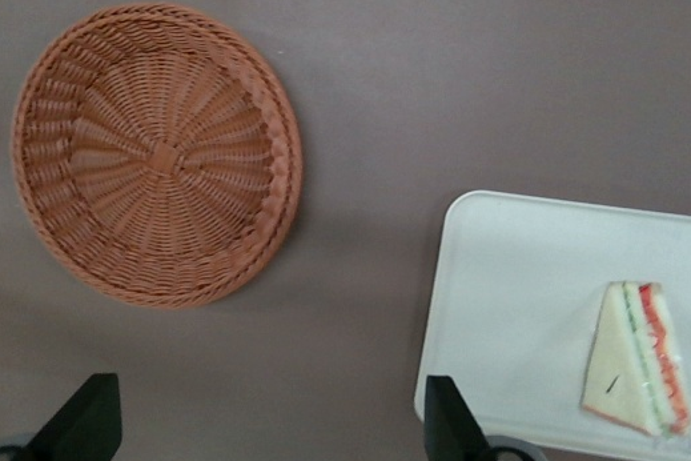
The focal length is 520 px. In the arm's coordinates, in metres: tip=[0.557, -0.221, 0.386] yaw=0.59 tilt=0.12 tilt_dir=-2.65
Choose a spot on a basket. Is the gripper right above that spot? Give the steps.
Basket: pixel (157, 152)
Spot straight below the gripper: (344, 208)
Gap right in the image ~ -0.190 m
Gap up in the image ~ 0.061 m
Image right, in the arm's axes = (cos(yaw), sin(yaw)) = (cos(0.59), sin(0.59)) = (0.831, 0.556)
Image up, in the arm's axes = (-sin(yaw), cos(yaw)) = (-0.556, 0.831)
Move = gap right * image right + gap up * image up = -0.190 * (0.831, 0.556) + 0.061 * (-0.556, 0.831) = (-0.192, -0.055) m
Target = tip + move = (0.557, -0.221) + (-0.192, -0.055) = (0.365, -0.276) m
Length of the move = sqrt((-0.192)**2 + (-0.055)**2) = 0.200 m
Lined up (within 0.02 m)? 0.200 >= 0.02, so no
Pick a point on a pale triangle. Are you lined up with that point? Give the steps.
Pale triangle: pixel (635, 360)
Spot straight below the gripper: (344, 208)
Gap right in the image ~ 0.271 m
Gap up in the image ~ -0.133 m
Image right, in the arm's axes = (cos(yaw), sin(yaw)) = (cos(0.59), sin(0.59)) = (0.831, 0.556)
Image up, in the arm's axes = (-sin(yaw), cos(yaw)) = (-0.556, 0.831)
Move = gap right * image right + gap up * image up = 0.271 * (0.831, 0.556) + (-0.133) * (-0.556, 0.831) = (0.299, 0.040) m
Target = tip + move = (0.557, -0.221) + (0.299, 0.040) = (0.856, -0.181) m
Length of the move = sqrt(0.299**2 + 0.040**2) = 0.302 m
Lined up (within 0.02 m)? 0.302 >= 0.02, so no
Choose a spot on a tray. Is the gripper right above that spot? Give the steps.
Tray: pixel (525, 303)
Spot straight below the gripper: (344, 208)
Gap right in the image ~ 0.187 m
Gap up in the image ~ -0.100 m
Image right, in the arm's axes = (cos(yaw), sin(yaw)) = (cos(0.59), sin(0.59)) = (0.831, 0.556)
Image up, in the arm's axes = (-sin(yaw), cos(yaw)) = (-0.556, 0.831)
Move = gap right * image right + gap up * image up = 0.187 * (0.831, 0.556) + (-0.100) * (-0.556, 0.831) = (0.211, 0.021) m
Target = tip + move = (0.557, -0.221) + (0.211, 0.021) = (0.768, -0.200) m
Length of the move = sqrt(0.211**2 + 0.021**2) = 0.212 m
Lined up (within 0.02 m)? 0.212 >= 0.02, so no
